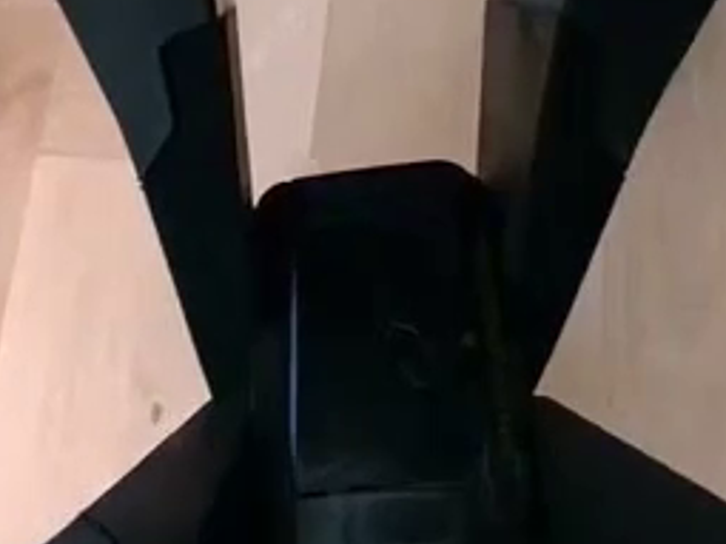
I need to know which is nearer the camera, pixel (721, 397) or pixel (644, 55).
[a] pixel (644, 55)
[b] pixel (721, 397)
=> a
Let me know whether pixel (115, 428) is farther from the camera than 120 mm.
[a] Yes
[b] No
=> a
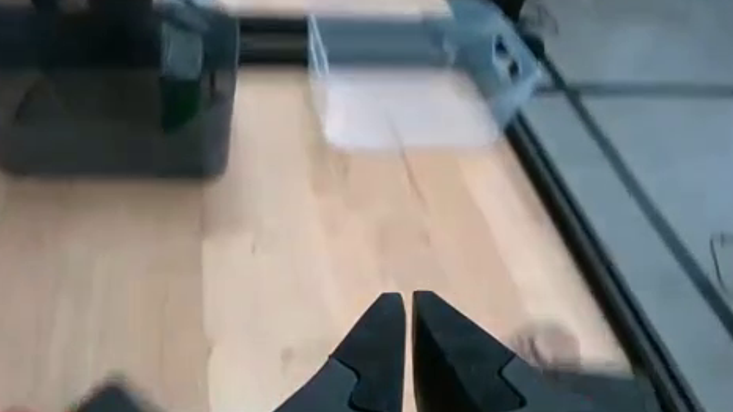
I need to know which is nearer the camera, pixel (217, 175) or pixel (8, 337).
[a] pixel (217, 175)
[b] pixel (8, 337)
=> b
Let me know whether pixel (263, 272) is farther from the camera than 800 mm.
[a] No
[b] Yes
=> a
